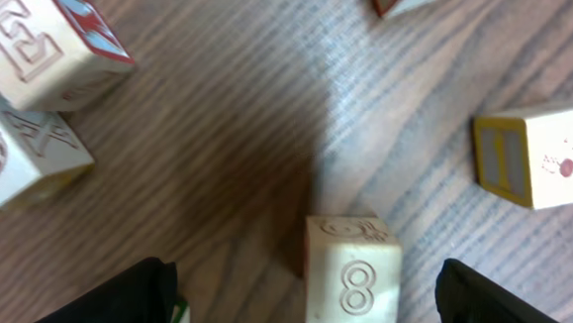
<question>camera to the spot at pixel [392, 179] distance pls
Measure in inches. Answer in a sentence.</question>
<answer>Its depth is about 5.1 inches.</answer>
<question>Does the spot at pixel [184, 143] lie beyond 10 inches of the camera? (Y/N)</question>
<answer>N.</answer>
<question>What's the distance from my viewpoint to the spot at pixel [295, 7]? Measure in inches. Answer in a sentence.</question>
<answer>It's about 4.7 inches away.</answer>
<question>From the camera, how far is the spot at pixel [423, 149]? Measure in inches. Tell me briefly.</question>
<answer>Estimated at 5.0 inches.</answer>
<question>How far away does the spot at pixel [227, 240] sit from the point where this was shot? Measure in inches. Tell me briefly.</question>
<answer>5.3 inches, roughly.</answer>
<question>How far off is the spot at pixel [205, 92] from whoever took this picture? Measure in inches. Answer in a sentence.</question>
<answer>The depth is 5.0 inches.</answer>
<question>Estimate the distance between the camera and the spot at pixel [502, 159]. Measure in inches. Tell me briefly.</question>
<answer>Around 4.3 inches.</answer>
